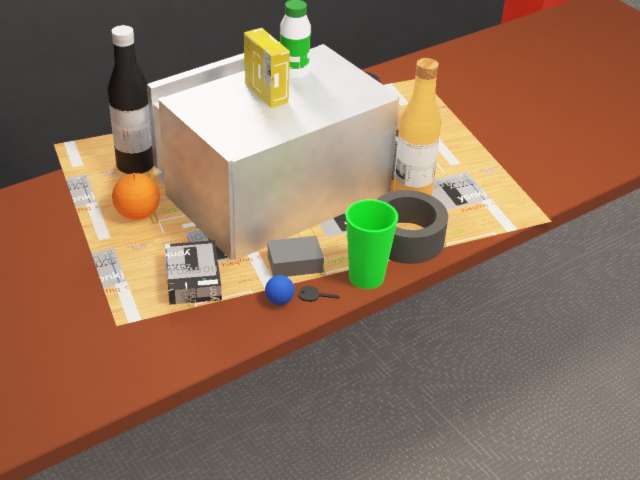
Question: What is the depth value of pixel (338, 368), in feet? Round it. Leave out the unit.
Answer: 8

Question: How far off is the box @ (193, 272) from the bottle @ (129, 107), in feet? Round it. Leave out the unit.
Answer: 1

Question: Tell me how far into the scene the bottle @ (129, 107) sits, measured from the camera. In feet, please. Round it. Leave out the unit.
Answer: 5

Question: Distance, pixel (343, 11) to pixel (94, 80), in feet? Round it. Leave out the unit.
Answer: 2

